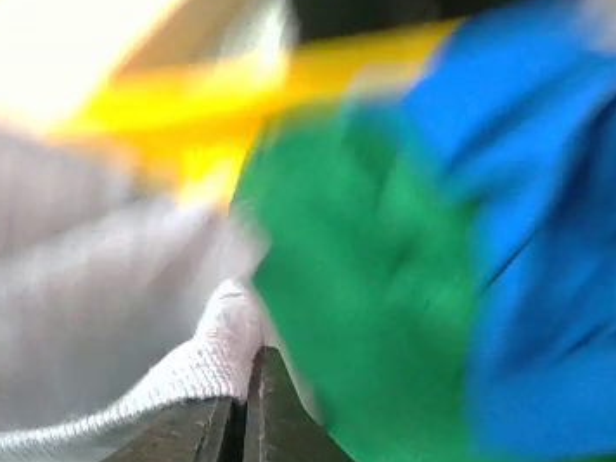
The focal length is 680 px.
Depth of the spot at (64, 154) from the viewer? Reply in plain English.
The depth of the spot at (64, 154) is 21.1 cm.
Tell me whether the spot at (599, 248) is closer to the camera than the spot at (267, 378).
No
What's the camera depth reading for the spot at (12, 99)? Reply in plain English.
The spot at (12, 99) has a depth from the camera of 51.9 cm.
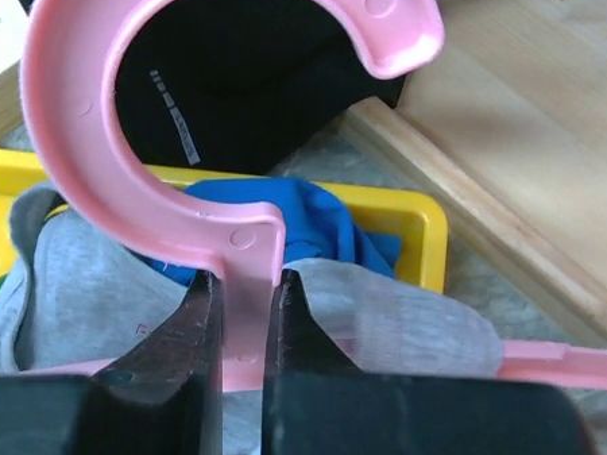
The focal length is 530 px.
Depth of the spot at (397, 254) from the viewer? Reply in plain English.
The depth of the spot at (397, 254) is 31.6 cm.
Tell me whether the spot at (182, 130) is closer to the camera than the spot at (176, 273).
No
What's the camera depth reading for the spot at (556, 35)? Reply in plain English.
The spot at (556, 35) has a depth from the camera of 36.7 cm.
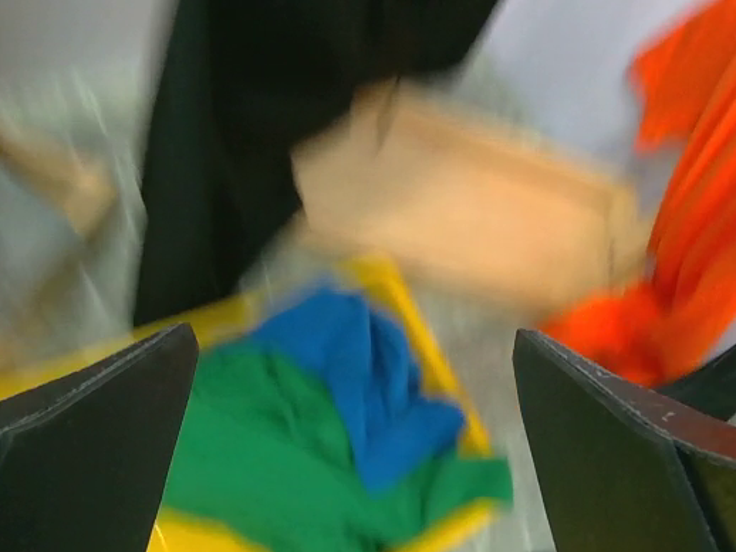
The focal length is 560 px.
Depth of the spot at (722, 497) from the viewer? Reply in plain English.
The depth of the spot at (722, 497) is 6.0 cm.
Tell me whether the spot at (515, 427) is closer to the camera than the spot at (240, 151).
No
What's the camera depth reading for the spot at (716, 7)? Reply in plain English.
The spot at (716, 7) has a depth from the camera of 58.2 cm.
